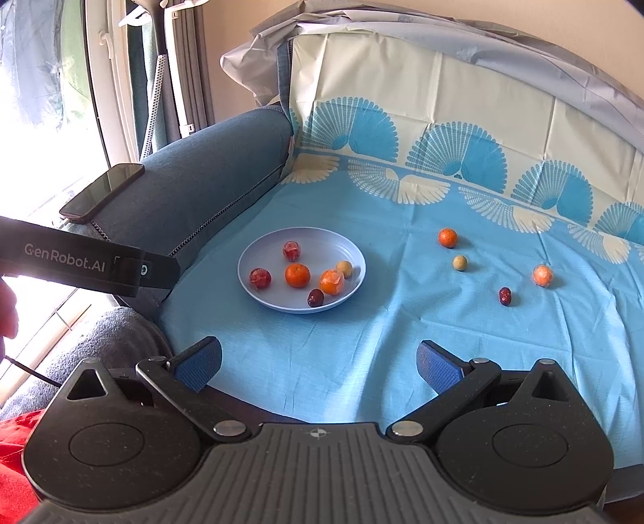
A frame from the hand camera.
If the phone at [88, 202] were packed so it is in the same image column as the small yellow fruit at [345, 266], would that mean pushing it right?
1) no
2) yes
2
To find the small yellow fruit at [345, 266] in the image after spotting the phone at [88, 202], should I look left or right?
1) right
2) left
1
